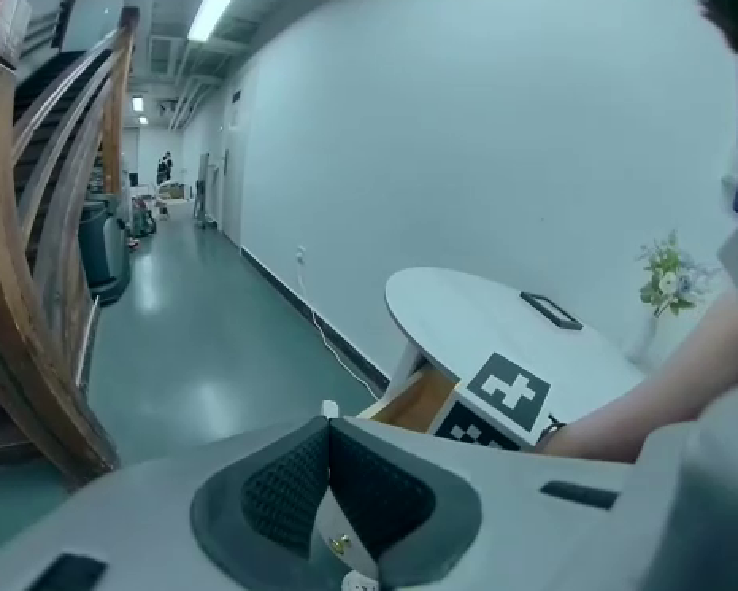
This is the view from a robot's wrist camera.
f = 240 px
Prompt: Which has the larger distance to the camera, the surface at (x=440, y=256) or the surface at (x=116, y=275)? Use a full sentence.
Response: Of the pair the surface at (x=440, y=256) and the surface at (x=116, y=275), the one farther out is the surface at (x=116, y=275).

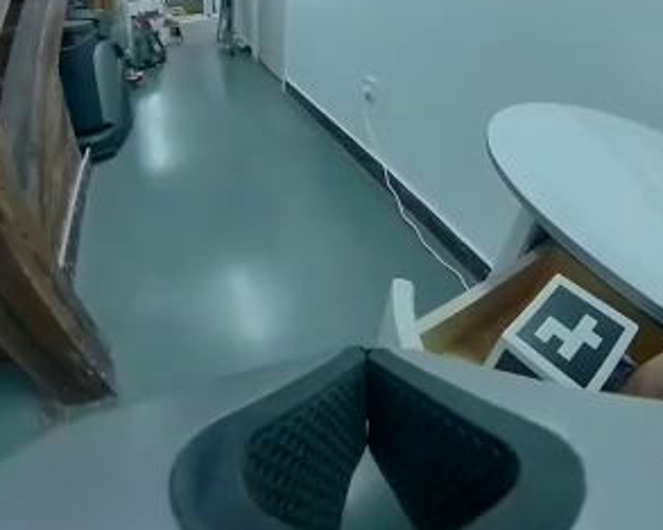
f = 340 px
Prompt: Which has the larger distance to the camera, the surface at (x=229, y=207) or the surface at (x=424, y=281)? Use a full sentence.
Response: Of the pair the surface at (x=229, y=207) and the surface at (x=424, y=281), the one farther out is the surface at (x=229, y=207).

